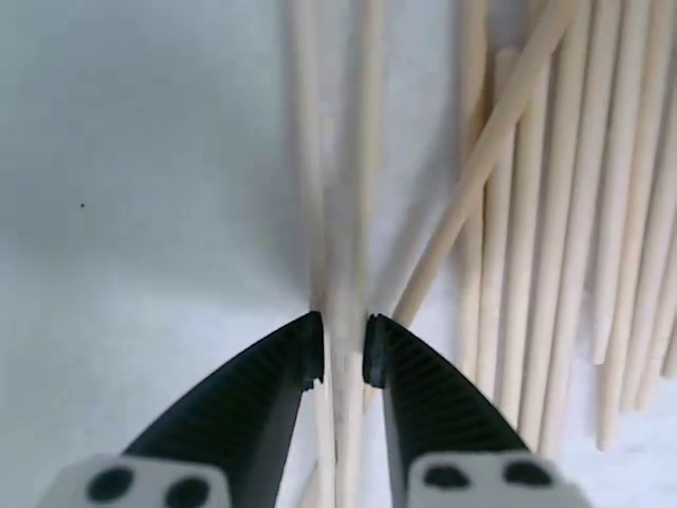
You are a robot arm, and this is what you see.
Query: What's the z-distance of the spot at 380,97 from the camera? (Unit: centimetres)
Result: 12.1 cm.
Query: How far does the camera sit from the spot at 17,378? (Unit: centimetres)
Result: 14.0 cm.
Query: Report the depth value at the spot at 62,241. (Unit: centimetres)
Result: 12.7 cm.
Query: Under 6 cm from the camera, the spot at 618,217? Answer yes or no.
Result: No.
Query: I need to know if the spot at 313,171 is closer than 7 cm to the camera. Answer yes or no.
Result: No.
